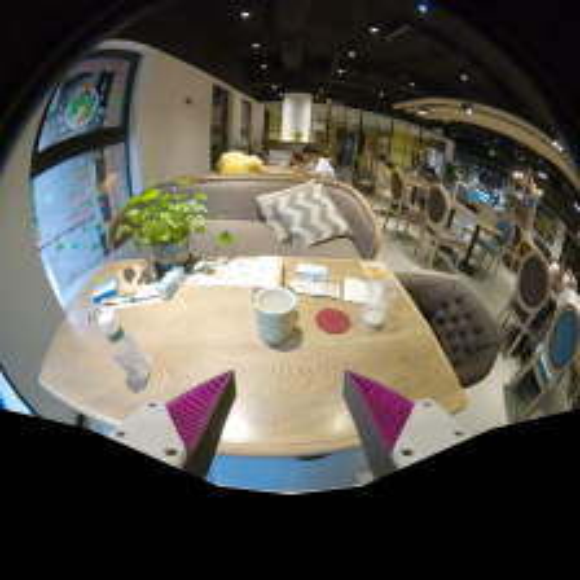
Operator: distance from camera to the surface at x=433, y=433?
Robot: 66 millimetres
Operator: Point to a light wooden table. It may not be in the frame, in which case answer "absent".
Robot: x=247, y=376
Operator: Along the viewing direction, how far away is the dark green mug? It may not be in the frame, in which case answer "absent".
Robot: absent
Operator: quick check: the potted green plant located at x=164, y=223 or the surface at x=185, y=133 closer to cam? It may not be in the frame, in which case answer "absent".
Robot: The potted green plant located at x=164, y=223
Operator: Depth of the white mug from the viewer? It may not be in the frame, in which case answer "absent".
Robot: 435 millimetres
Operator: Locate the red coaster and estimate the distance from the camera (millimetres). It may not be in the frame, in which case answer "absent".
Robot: x=332, y=322, 556 millimetres
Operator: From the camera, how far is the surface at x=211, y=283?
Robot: 649 millimetres
